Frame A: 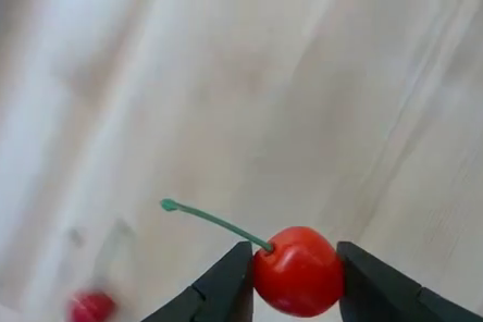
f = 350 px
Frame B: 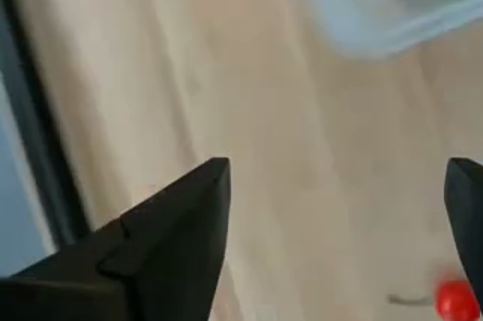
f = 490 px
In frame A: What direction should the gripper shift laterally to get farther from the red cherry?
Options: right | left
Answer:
right
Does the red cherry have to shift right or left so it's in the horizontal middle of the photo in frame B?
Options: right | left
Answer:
left
